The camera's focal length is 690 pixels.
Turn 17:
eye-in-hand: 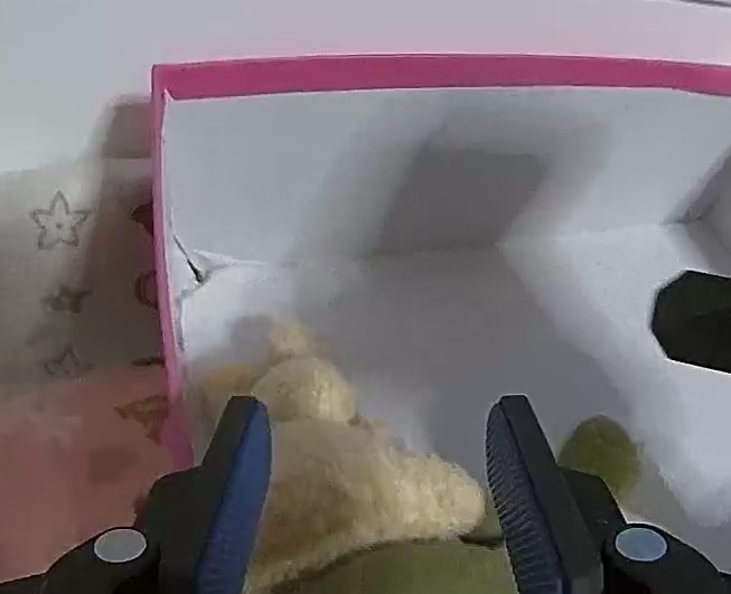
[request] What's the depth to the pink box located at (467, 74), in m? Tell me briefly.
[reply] The distance from the camera to the pink box located at (467, 74) is 0.238 metres.
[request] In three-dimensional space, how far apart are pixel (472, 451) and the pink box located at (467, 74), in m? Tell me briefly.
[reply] The real-world distance between pixel (472, 451) and the pink box located at (467, 74) is approximately 0.140 metres.
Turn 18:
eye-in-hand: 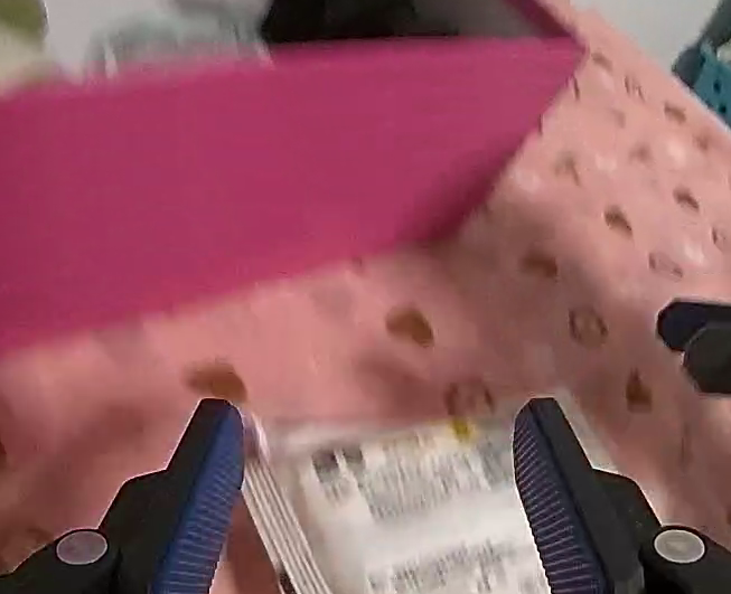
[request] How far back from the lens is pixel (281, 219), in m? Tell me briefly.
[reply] The range from the camera to pixel (281, 219) is 0.215 metres.
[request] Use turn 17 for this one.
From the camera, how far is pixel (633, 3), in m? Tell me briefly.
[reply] The depth of pixel (633, 3) is 0.270 metres.
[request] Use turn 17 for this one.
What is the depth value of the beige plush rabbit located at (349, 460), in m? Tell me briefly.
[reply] From the lens, the beige plush rabbit located at (349, 460) is about 0.170 metres away.
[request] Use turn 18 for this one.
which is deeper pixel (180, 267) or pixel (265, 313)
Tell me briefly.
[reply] Of pixel (180, 267) and pixel (265, 313), the more remote from the camera is pixel (265, 313).
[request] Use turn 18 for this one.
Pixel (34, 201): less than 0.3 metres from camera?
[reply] Yes.
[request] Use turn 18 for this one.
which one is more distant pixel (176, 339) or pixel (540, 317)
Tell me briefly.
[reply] Out of pixel (176, 339) and pixel (540, 317), the one further from the camera is pixel (540, 317).
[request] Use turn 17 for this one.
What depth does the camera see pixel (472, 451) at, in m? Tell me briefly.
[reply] The distance between the lens and pixel (472, 451) is 0.256 metres.
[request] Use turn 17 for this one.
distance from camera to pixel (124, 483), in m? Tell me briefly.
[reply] The distance from the camera to pixel (124, 483) is 0.233 metres.
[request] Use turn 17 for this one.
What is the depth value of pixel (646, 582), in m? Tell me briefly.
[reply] Seen from the camera, pixel (646, 582) lies at a depth of 0.072 metres.
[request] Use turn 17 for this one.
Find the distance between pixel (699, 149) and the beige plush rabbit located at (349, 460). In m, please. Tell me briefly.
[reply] Straight-line distance, pixel (699, 149) to the beige plush rabbit located at (349, 460): 0.243 metres.
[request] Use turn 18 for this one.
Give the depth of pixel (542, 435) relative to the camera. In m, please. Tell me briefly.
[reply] From the lens, pixel (542, 435) is about 0.105 metres away.
